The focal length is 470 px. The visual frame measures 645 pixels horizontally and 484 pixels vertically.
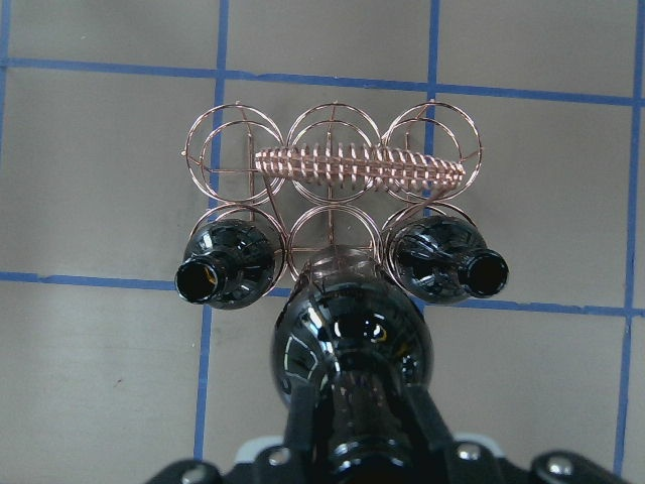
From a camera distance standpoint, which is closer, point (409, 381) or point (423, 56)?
point (409, 381)

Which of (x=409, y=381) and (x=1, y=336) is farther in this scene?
(x=1, y=336)

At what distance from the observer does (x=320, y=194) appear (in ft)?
1.698

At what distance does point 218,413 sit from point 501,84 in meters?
0.484

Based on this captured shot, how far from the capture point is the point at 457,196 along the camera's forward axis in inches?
20.34

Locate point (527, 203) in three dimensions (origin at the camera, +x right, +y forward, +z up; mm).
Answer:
(222, 519, 40)

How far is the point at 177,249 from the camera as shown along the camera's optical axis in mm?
517

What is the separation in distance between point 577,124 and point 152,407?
57.0cm

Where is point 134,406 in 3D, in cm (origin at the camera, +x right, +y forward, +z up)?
(-21.6, 51.8, -18.7)

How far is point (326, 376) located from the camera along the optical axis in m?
0.176

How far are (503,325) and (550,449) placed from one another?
5.94 inches

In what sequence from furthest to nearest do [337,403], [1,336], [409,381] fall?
[1,336]
[409,381]
[337,403]

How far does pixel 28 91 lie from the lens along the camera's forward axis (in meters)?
0.513

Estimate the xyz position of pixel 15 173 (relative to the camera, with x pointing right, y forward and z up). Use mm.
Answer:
(-347, 514, 72)

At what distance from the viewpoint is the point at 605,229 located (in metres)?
0.520

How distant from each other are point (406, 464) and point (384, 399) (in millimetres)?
34

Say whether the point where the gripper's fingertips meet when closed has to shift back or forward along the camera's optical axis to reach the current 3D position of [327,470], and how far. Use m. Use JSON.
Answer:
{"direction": "back", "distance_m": 0.050}

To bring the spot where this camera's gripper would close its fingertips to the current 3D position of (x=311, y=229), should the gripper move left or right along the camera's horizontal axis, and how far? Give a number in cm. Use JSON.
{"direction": "left", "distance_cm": 2.9}

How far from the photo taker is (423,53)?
1.694ft

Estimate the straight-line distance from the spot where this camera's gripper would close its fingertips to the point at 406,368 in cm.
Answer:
4.8

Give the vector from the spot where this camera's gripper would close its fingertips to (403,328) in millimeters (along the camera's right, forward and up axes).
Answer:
(23, 49, 20)

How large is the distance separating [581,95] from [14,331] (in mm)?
684

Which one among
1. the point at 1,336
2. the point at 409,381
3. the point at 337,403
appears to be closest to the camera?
the point at 337,403

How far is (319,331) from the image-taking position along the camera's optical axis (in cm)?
20.2

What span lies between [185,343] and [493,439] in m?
0.360

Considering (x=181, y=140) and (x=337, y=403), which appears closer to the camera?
(x=337, y=403)

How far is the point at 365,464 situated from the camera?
0.114 m
